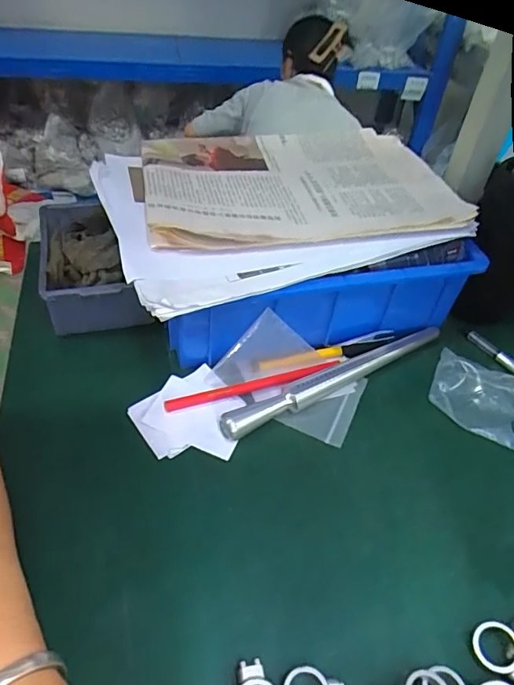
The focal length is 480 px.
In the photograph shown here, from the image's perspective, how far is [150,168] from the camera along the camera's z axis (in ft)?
1.46

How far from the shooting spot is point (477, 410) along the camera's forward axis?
0.40 metres

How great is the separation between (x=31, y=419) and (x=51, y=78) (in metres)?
2.19

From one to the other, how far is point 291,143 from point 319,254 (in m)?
0.19

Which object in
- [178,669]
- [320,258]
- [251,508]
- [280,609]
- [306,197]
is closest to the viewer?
[178,669]

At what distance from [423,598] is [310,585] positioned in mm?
72

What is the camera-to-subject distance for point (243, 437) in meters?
0.37

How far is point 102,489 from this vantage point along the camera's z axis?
331 millimetres

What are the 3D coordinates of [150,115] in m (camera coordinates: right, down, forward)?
(-0.457, -0.976, 2.042)

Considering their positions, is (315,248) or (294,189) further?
(294,189)

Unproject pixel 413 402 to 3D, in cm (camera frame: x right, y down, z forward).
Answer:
(13.4, 5.2, 40.8)

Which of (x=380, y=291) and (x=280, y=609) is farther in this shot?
(x=380, y=291)

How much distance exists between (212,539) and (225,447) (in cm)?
6.9

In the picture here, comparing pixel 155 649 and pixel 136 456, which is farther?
pixel 136 456

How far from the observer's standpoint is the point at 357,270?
39.4 centimetres

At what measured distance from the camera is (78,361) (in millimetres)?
415

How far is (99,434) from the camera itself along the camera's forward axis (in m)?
0.36

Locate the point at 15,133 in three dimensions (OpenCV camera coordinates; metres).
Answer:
(-1.135, -0.980, 2.235)

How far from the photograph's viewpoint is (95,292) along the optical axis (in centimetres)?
39.7

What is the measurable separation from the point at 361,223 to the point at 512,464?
0.23m

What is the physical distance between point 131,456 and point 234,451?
7.6cm

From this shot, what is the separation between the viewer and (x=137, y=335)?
1.447 feet

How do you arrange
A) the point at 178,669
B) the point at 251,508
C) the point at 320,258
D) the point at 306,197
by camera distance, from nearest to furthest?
1. the point at 178,669
2. the point at 251,508
3. the point at 320,258
4. the point at 306,197
